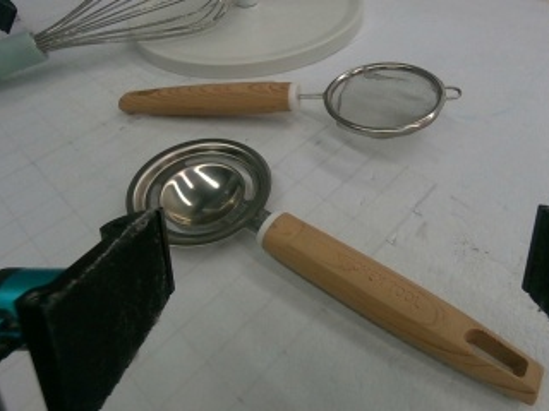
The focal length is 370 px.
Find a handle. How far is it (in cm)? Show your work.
Location: (366, 286)
Edges: (263, 224), (538, 389)
Size in the image = √((538 - 263)² + (389 - 224)²) = 321 px
Actual size ≈ 11.7 cm
Distance = focal length × actual size / size in the image = 370 × 11.7 / 321 = 13.5 cm
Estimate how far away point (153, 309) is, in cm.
7.9
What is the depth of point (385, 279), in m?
0.144
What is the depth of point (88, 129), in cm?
24.3
